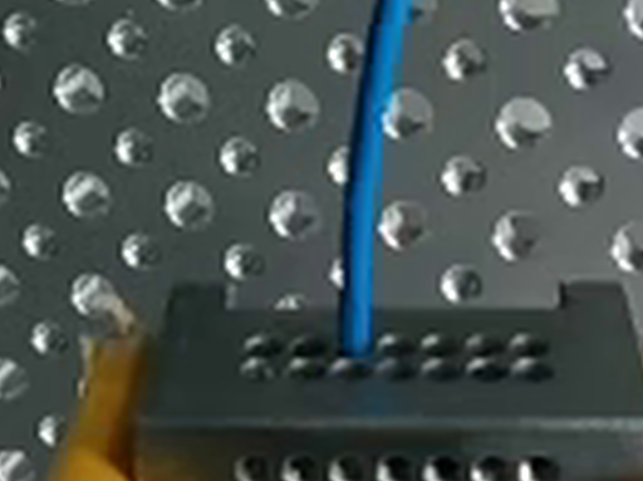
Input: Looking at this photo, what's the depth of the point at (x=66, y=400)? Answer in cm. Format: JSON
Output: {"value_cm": 28.9}
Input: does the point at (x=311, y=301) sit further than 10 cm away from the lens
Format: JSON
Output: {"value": true}
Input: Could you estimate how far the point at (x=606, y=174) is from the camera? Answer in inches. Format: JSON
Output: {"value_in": 9.5}
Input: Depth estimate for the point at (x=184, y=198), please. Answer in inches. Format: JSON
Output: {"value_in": 10.5}
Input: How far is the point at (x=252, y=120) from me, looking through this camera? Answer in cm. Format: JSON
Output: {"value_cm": 25.5}
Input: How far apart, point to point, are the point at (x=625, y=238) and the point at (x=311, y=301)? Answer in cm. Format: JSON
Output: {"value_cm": 5.8}
